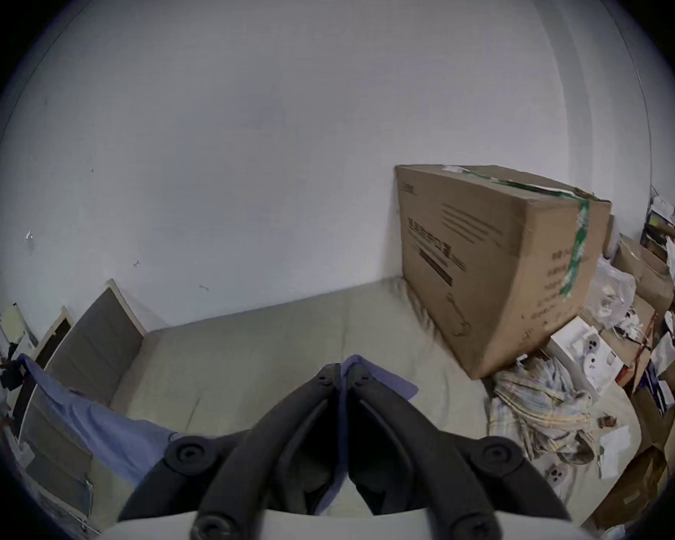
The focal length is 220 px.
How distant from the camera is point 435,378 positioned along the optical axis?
52.4 cm

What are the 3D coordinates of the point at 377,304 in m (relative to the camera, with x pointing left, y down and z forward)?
(-0.161, 0.138, 0.855)

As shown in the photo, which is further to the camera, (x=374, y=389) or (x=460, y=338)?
(x=460, y=338)

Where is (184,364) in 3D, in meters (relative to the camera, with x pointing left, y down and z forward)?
(0.641, 0.386, 0.701)

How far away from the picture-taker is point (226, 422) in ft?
1.593

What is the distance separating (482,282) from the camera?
1.386 feet

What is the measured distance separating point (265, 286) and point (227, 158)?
56.0 cm

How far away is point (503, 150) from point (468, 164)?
0.239 metres

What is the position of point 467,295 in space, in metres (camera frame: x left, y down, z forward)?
(-0.335, 0.065, 0.491)

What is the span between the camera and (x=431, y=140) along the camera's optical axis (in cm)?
71.3

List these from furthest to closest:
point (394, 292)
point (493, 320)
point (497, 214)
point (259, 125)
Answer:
point (394, 292), point (259, 125), point (493, 320), point (497, 214)

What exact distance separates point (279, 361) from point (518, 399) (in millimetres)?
719

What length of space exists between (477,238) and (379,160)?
50.4 cm

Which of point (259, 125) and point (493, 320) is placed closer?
point (493, 320)

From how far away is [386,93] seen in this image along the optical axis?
1.992 ft

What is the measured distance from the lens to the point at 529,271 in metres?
0.314

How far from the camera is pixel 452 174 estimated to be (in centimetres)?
52.2

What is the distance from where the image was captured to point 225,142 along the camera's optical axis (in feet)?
2.071

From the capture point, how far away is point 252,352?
2.385ft

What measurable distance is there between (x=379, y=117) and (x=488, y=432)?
1027 mm

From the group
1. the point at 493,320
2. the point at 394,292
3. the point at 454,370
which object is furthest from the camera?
the point at 394,292

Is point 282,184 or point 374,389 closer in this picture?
point 374,389

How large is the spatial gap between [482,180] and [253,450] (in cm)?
58.9
